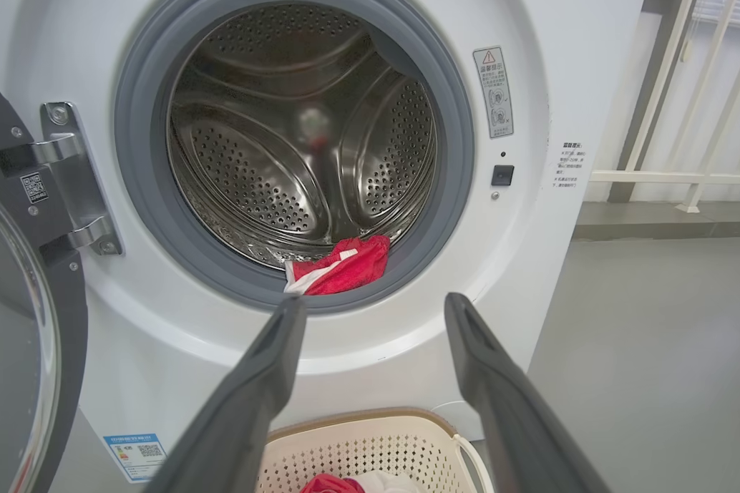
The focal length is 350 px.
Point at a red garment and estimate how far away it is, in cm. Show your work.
Position in the image: (348, 268)
Edge pixels: (287, 283), (387, 252)
Span in the image = sqrt((387 - 287)^2 + (283 - 252)^2) = 105 px
Real span: about 12.6 cm
Distance from the camera = focal length * real span / span in the image = 350 * 12.6 / 105 = 42.0 cm
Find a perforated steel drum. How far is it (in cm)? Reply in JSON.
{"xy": [304, 139], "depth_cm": 64.3}
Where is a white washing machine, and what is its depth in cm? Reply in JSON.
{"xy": [205, 102], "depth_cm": 59.3}
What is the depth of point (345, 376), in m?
0.443
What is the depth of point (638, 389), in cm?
71.8
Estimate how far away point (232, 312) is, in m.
0.393
